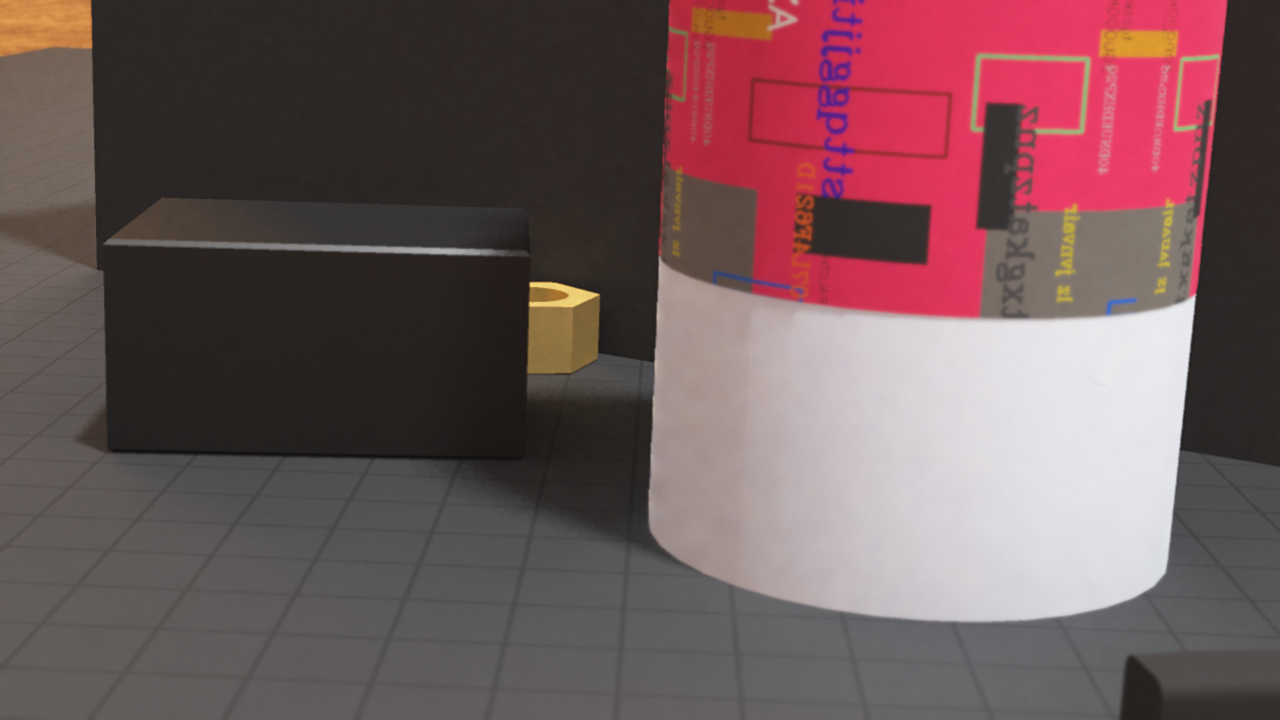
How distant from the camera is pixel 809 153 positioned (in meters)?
0.239

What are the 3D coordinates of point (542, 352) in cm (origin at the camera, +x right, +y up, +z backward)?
(-1.9, 0.1, -37.3)

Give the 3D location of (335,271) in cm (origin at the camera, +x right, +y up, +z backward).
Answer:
(-4.8, 1.4, -30.3)

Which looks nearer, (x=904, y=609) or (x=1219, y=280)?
(x=904, y=609)

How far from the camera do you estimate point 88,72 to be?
40.64 inches

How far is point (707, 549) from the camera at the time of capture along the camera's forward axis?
0.260 meters

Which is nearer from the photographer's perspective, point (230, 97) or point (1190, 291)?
point (1190, 291)

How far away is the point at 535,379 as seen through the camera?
37.0 cm

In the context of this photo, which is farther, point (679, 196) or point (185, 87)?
point (185, 87)

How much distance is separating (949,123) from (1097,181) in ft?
0.068

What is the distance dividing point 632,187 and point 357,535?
0.133 m

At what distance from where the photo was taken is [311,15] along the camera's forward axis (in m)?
0.418

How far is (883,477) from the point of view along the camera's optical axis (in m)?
0.243

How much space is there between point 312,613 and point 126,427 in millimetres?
81

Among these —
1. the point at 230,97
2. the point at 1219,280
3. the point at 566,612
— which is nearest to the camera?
the point at 566,612

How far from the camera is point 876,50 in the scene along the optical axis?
233mm

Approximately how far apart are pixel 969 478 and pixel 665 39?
0.158 meters

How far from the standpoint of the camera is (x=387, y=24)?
0.408m

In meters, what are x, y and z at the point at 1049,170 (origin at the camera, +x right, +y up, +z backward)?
(0.050, 0.023, -0.235)

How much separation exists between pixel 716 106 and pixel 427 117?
16.8cm

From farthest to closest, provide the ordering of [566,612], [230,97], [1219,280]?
[230,97] > [1219,280] > [566,612]

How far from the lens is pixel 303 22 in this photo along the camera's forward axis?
41.9 cm

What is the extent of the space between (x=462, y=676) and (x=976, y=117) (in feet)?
0.299
